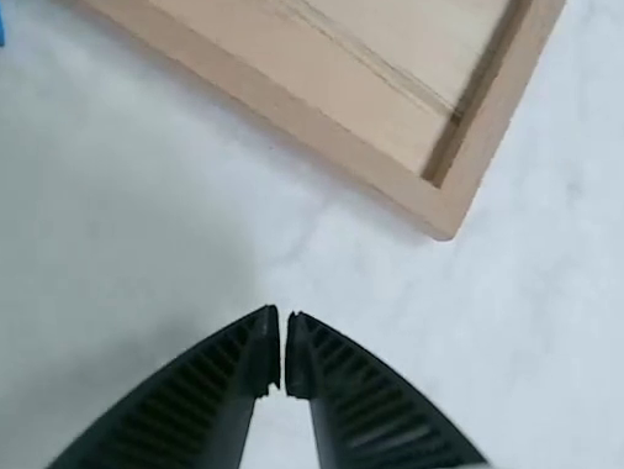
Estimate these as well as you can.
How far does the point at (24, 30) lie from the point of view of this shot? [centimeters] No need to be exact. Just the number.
13
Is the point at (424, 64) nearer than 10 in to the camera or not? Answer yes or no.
yes
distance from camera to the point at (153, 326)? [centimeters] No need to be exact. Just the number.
13
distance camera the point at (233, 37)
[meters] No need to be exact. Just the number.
0.14
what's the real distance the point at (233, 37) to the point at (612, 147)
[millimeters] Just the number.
125
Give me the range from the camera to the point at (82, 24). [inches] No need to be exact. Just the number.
5
